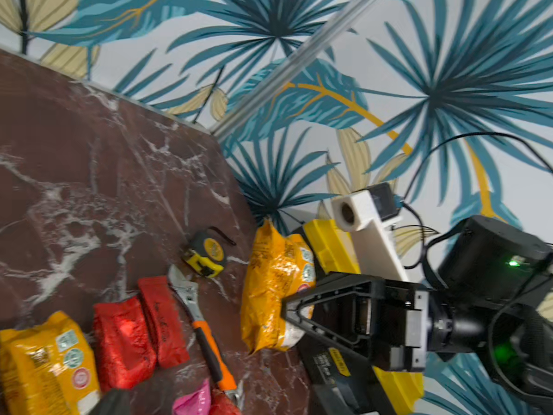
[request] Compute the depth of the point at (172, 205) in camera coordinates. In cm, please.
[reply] Roughly 52.2 cm.
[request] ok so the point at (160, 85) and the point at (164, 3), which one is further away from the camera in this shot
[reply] Probably the point at (160, 85).
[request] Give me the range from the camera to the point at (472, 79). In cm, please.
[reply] 72.9 cm from the camera.
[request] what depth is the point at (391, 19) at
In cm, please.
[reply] 78.1 cm from the camera.
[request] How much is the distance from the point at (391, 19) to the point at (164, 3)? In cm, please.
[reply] Somewhere around 52.3 cm.
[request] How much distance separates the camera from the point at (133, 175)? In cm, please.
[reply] Its depth is about 46.6 cm.
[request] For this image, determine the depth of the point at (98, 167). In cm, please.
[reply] Depth: 40.8 cm.
